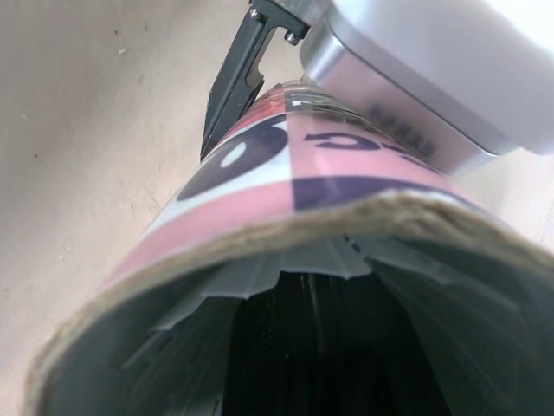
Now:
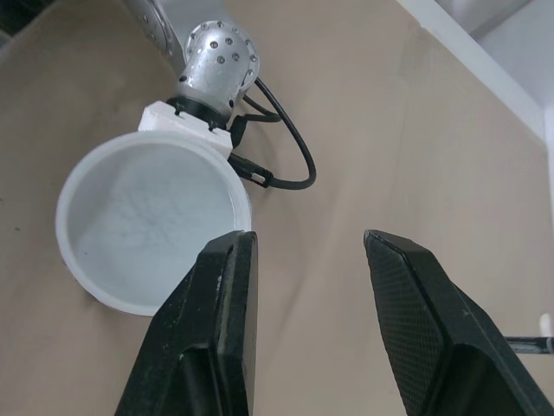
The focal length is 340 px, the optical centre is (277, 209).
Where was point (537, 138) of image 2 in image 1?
out of view
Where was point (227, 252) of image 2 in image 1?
on the gripper
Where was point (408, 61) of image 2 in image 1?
out of view
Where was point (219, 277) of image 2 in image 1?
on the gripper
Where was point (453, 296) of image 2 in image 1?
on the gripper
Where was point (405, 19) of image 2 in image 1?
out of view
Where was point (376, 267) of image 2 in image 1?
on the gripper
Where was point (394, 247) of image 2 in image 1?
on the gripper
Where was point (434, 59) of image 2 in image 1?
out of view
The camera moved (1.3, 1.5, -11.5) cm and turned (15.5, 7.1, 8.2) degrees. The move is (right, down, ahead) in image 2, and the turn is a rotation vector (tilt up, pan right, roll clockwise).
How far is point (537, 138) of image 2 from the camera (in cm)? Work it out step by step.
In image 1: out of view, so can't triangulate
Depth ≈ 64.0 cm
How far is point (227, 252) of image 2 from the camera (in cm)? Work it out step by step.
In image 1: it moves with the camera, so can't triangulate
Depth ≈ 7.5 cm
